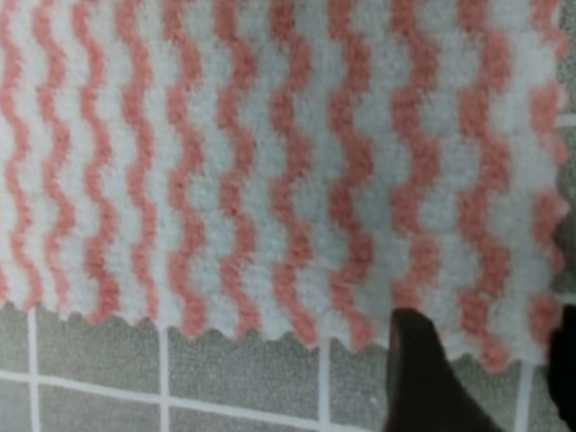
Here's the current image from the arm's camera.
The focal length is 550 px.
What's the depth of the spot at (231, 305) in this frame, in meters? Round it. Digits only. 0.15
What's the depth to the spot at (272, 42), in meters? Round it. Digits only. 0.14
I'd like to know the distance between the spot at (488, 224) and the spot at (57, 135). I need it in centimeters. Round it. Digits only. 12
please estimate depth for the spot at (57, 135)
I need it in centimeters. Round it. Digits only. 16
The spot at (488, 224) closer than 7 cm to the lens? no
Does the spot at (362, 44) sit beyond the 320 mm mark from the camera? no
